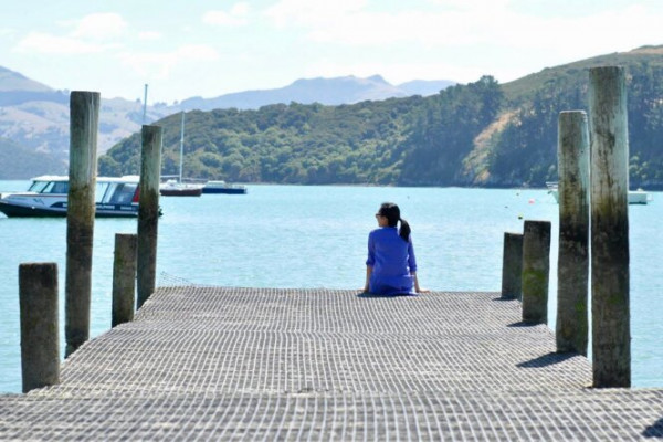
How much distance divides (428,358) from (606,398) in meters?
2.80

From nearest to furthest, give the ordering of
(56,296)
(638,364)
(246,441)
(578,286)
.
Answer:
(246,441), (56,296), (578,286), (638,364)

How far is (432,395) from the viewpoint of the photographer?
8.51 meters

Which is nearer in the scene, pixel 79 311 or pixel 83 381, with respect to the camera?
pixel 83 381

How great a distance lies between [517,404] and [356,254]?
40743 millimetres

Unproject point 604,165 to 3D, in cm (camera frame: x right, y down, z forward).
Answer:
(217, -44, 999)

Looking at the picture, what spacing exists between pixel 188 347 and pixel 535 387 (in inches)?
131

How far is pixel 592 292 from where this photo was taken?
10047mm

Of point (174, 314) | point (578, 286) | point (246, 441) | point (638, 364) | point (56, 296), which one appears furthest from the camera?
point (638, 364)

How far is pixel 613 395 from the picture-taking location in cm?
850

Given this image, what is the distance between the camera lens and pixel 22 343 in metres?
9.75

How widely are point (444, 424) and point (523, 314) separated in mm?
6680

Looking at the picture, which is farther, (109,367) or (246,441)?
(109,367)

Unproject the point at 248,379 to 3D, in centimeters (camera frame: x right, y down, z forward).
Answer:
(-65, 124, 986)

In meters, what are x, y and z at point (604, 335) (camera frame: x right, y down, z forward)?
(2.19, 0.91, 10.09)

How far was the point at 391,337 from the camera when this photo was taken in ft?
40.5

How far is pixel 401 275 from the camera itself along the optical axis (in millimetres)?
16156

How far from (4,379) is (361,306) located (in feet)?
18.2

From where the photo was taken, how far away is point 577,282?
12219 mm

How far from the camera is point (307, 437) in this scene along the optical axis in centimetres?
725

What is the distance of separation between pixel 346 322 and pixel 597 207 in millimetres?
4498

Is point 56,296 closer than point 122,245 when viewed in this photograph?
Yes

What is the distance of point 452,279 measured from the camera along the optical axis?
3866cm
